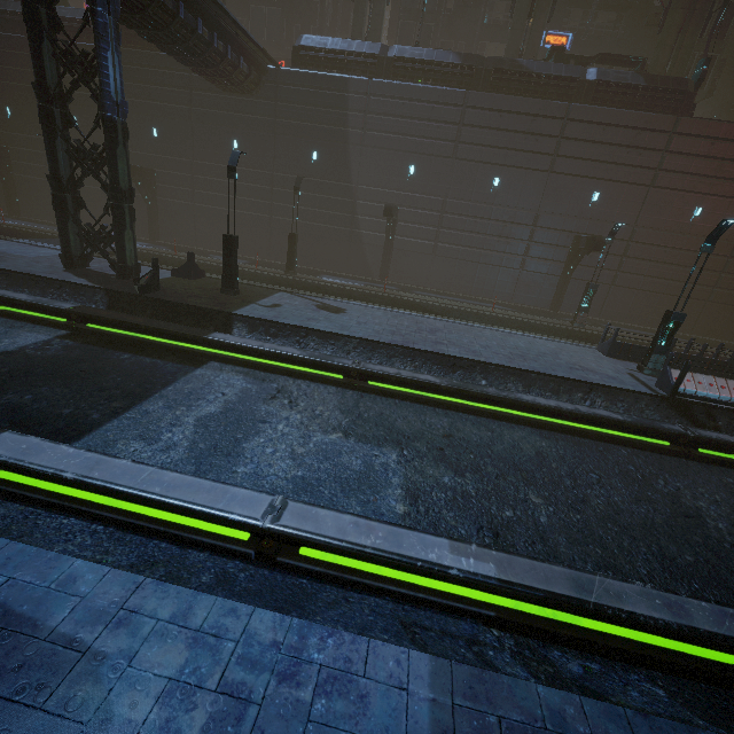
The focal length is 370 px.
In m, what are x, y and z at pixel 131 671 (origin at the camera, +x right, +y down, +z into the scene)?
(-2.07, 2.68, 3.23)

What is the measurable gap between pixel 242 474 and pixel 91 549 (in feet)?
8.67

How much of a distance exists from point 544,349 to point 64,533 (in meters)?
16.0

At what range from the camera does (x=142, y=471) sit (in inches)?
235

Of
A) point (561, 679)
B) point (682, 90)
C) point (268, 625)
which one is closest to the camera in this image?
point (268, 625)

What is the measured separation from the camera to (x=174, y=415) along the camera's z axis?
8.86 meters

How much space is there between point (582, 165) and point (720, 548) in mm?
22730

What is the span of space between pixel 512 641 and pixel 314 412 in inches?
258

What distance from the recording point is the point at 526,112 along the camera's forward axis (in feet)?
72.1

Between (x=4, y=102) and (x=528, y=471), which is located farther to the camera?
(x=4, y=102)

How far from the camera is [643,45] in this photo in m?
28.4

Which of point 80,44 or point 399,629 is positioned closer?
point 399,629

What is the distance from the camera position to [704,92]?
27.6 meters

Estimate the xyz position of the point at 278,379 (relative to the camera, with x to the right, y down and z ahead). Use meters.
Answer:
(-2.80, 0.38, 11.56)

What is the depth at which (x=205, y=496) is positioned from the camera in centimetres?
570

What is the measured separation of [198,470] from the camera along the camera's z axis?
7.23 m

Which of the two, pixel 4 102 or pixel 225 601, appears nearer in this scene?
pixel 225 601

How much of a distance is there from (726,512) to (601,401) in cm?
437

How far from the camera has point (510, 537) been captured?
684 cm

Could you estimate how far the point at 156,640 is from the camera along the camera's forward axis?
347 cm

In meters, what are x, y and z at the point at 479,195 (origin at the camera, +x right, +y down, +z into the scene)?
(7.40, -11.23, 24.05)

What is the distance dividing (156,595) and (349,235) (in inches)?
991

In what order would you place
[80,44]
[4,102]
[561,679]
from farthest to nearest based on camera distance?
[4,102] > [80,44] > [561,679]
